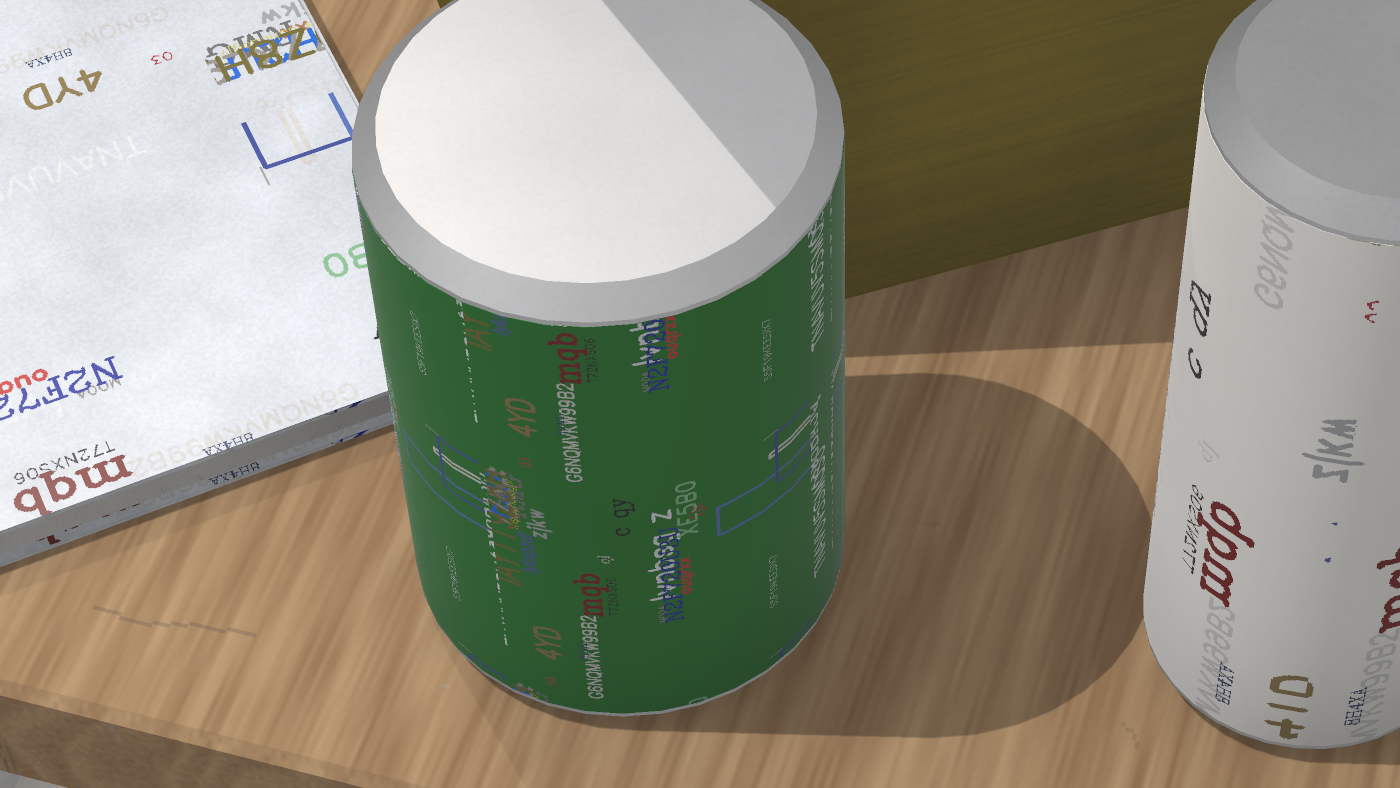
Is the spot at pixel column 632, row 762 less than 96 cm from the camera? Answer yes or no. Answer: Yes.
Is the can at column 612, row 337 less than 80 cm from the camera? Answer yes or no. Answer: Yes.
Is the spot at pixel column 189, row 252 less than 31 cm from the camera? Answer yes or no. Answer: No.
